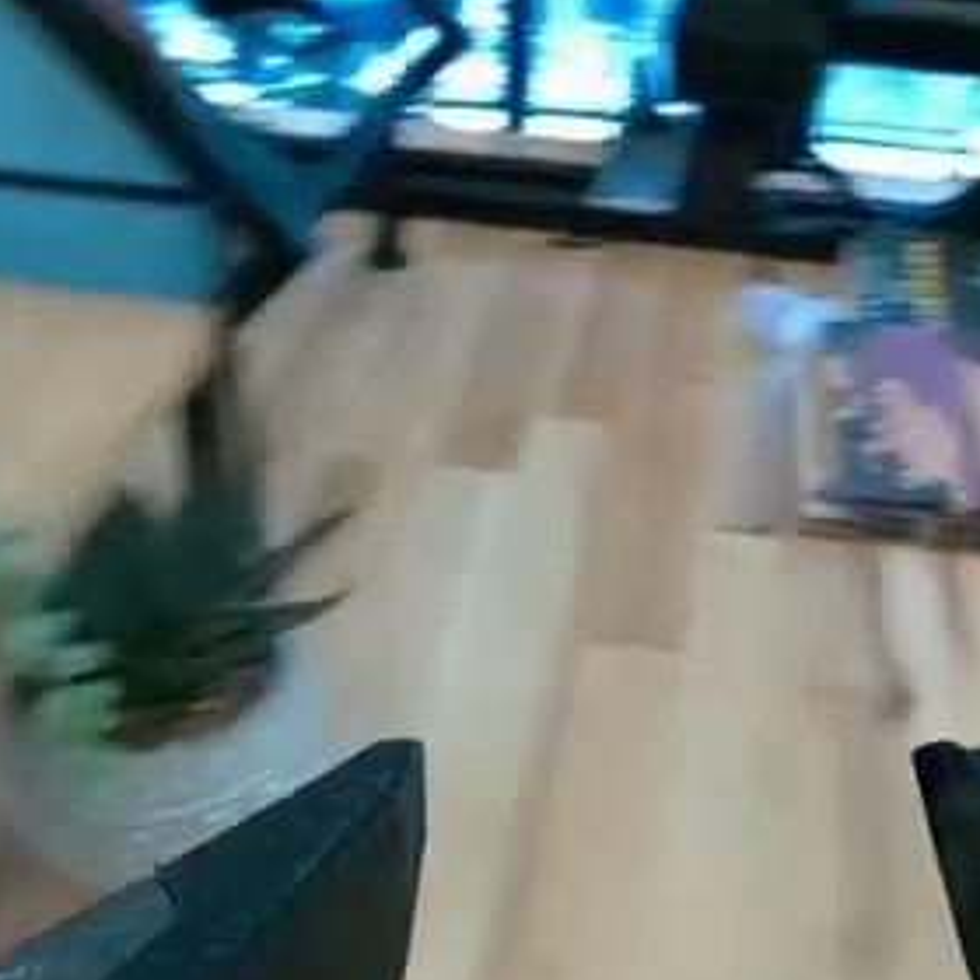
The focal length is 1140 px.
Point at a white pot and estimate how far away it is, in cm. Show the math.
Pixel: (180, 792)
Edge pixels: (8, 815), (328, 737)
Size in pixels = √((328 − 8)² + (815 − 737)²) = 329 px
Physical size ≈ 9.6 cm
Depth = focal length × physical size / size in pixels = 1140 × 9.6 / 329 = 33.3 cm
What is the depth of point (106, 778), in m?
0.316
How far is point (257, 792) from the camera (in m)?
0.338
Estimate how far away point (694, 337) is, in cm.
66.1
